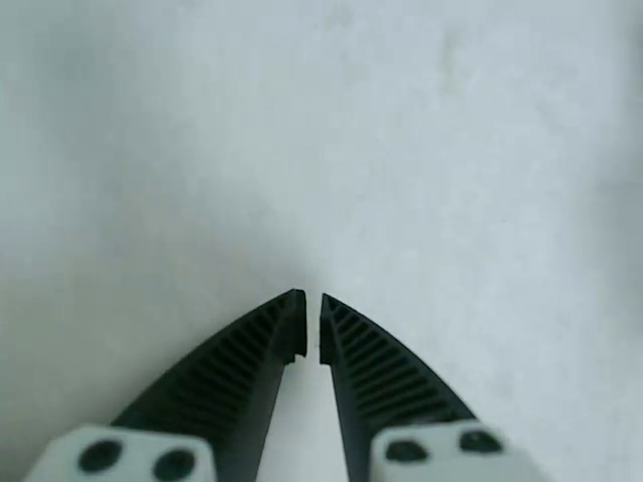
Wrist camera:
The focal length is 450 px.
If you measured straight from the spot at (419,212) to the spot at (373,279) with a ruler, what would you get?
0.025 m
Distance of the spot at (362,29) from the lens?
0.143 m
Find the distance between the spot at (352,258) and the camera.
0.137 m
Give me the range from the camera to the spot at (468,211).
0.139 m
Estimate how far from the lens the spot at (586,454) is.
0.134 m
